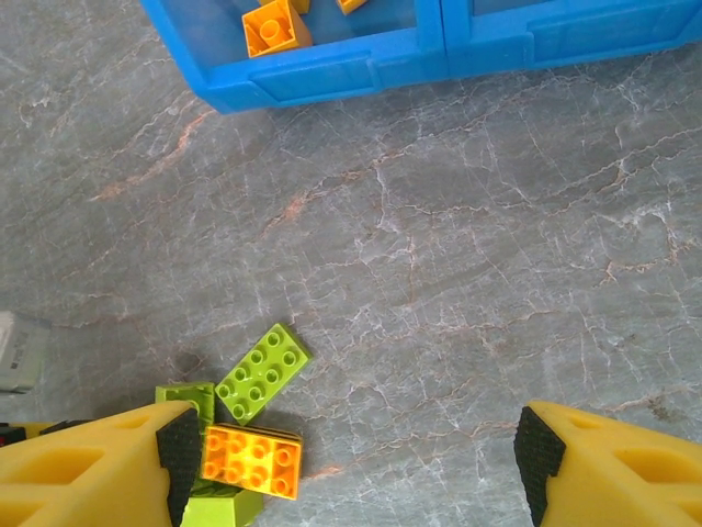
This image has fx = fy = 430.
distant one of the oblong lime brick located at (260, 370), the point at (658, 418) = the oblong lime brick located at (260, 370)
estimated depth of the blue bin located at (329, 75) = 24cm
the orange oblong brick located at (252, 460) depth (from camera) = 26cm
measured distance the blue bin located at (329, 75) to the point at (384, 125) = 5cm
distance camera to the point at (291, 227) = 29cm
